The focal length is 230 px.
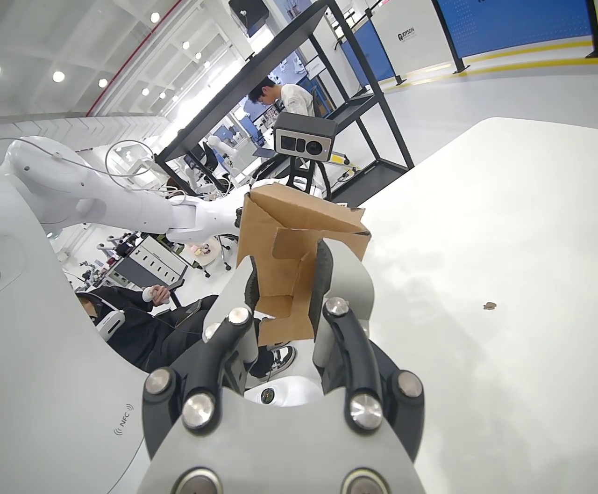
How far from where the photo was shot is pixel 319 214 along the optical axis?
0.148m

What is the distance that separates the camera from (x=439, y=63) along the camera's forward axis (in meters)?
2.328

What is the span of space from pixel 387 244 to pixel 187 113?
5.895m

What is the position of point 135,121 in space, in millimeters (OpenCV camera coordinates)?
(-3171, -2596, 4635)

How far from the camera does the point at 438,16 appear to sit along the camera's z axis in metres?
1.960

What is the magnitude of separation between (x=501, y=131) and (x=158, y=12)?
611.9cm

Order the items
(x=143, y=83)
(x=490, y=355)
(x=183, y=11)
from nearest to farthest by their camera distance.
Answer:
(x=490, y=355)
(x=183, y=11)
(x=143, y=83)

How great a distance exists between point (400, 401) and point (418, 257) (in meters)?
0.376

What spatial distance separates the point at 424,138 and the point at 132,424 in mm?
2286

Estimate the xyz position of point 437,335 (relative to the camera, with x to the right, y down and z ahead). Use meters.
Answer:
(0.197, 0.117, 0.283)

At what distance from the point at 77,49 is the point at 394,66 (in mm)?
5126

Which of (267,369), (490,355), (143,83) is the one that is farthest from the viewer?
(143,83)

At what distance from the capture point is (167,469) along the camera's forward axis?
47 millimetres

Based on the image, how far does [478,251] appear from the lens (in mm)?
321

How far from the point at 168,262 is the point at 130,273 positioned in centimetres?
34.2

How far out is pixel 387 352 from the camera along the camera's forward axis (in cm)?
31.0

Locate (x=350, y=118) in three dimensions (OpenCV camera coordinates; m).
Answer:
(0.241, -0.477, 0.833)

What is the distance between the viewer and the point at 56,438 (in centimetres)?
22.4

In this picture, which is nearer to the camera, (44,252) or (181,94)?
(44,252)

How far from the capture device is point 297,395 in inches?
23.91

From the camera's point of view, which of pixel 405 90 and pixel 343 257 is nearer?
pixel 343 257

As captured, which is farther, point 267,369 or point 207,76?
point 207,76

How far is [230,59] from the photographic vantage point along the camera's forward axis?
453.4 centimetres
